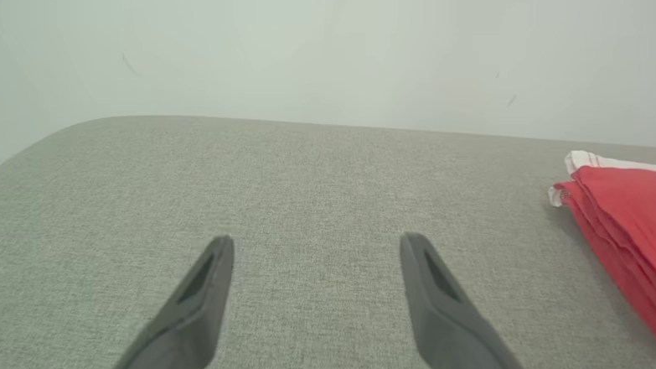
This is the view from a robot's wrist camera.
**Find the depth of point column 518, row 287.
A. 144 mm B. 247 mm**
B

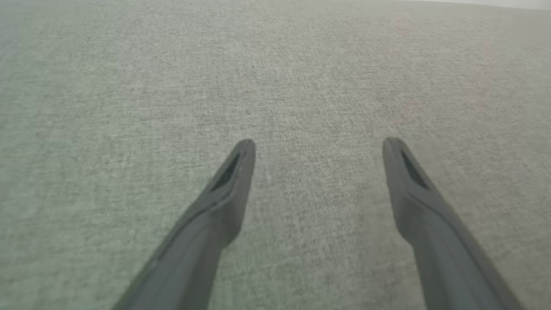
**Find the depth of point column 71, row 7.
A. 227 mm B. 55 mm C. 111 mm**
A

